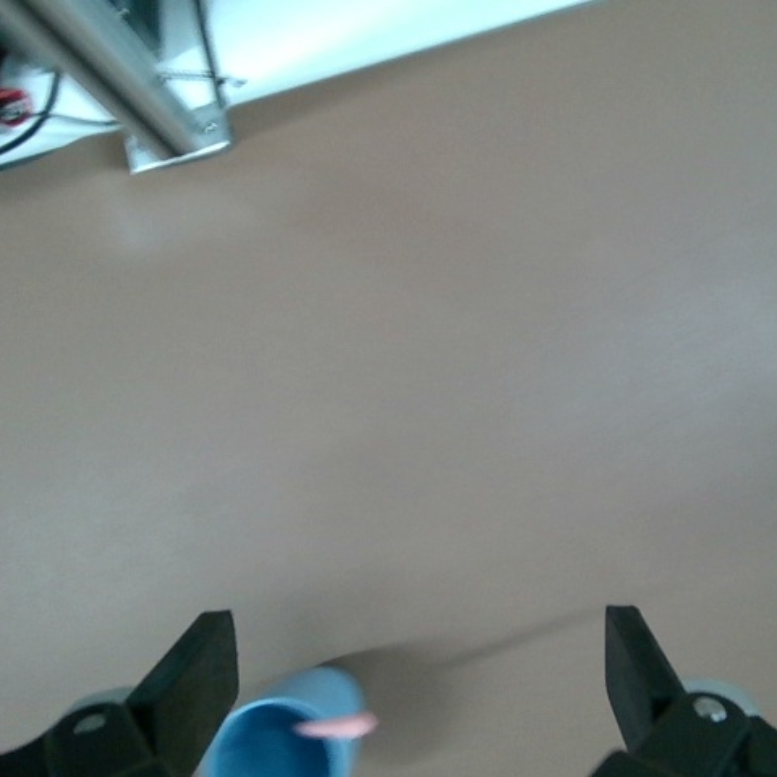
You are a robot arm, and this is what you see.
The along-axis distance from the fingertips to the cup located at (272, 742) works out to 210 mm.
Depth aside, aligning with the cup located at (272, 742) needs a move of 108 mm to the left and 188 mm down.
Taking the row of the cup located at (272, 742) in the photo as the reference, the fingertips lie above it.
